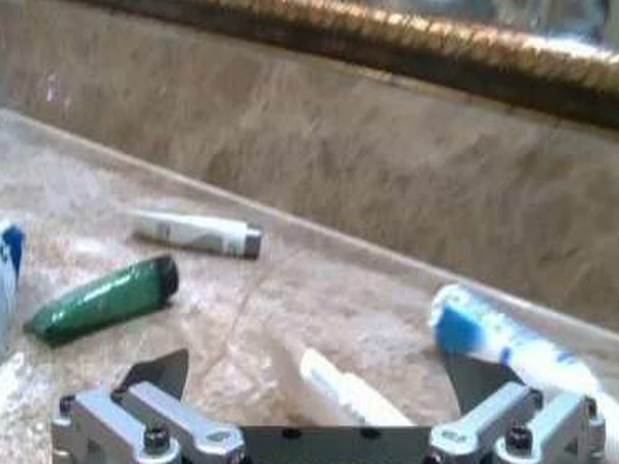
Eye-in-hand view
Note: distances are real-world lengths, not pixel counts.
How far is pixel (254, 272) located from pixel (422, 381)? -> Approx. 6.3 inches
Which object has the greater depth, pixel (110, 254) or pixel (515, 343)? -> Pixel (110, 254)
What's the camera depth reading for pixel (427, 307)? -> Approx. 18.2 inches
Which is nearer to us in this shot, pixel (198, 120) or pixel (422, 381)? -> Pixel (422, 381)
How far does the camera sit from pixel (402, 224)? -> Approx. 20.9 inches
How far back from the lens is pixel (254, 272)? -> Approx. 18.2 inches
